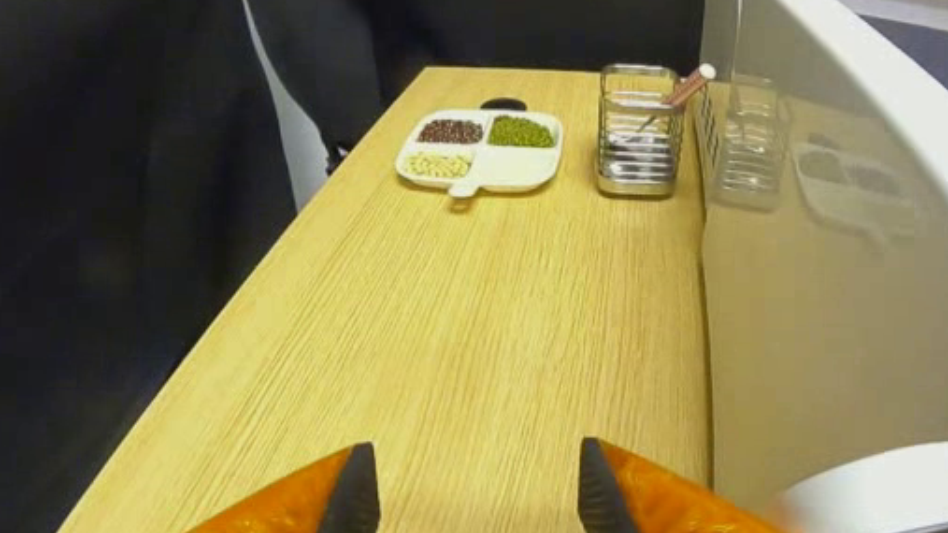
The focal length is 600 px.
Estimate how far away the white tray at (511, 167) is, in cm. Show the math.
Actual size ≈ 16.0 cm
Opposite edges: (399, 154), (560, 154)
Size in the image = 560 − 399 = 161 px
Depth = focal length × actual size / size in the image = 600 × 16.0 / 161 = 59.6 cm
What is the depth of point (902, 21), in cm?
30.1
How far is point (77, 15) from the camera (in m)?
0.589
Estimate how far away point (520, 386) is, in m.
0.350
